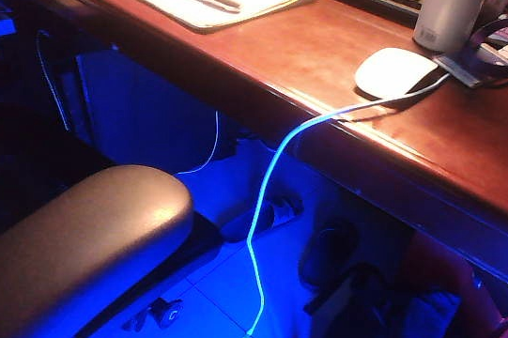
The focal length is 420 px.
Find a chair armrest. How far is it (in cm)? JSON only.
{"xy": [82, 242], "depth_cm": 30.4}
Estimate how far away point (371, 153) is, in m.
0.37
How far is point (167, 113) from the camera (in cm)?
120.7
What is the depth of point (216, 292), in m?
1.13
